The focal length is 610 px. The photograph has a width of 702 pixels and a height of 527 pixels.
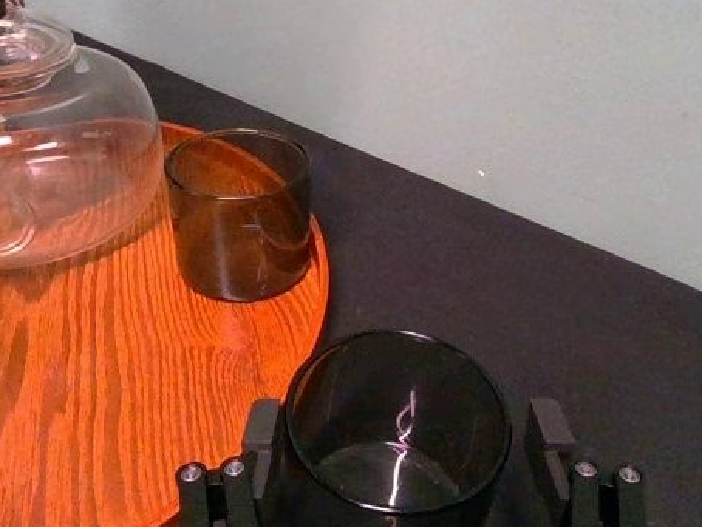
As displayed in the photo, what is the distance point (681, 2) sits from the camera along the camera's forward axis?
0.280 metres

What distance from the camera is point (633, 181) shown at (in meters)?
0.334

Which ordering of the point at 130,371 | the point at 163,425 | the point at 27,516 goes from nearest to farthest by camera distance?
the point at 27,516 → the point at 163,425 → the point at 130,371

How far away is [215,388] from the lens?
254 millimetres

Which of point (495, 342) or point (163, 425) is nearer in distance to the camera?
point (163, 425)

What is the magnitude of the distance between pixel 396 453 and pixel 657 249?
0.211 m

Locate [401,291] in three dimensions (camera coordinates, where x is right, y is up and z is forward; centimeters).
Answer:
(2.6, -1.4, 31.6)

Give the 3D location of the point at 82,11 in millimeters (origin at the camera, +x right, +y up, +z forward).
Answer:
(-264, 249, 599)

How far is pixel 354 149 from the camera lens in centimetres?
44.8

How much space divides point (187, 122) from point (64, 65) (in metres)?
0.170

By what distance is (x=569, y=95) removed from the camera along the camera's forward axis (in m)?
0.333

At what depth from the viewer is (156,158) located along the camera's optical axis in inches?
13.17

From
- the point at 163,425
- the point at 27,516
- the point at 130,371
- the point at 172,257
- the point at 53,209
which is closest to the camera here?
the point at 27,516

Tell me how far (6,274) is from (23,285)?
0.013 metres

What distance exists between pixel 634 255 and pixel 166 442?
27.4 centimetres

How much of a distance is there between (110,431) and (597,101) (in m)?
0.288

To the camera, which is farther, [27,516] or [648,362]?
[648,362]

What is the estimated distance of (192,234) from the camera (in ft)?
0.917

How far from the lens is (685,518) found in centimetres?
22.1

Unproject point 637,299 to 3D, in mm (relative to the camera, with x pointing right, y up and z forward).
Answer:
(155, -19, 322)

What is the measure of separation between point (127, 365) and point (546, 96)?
26.2cm

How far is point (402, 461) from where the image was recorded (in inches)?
8.90

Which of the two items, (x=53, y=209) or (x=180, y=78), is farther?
(x=180, y=78)
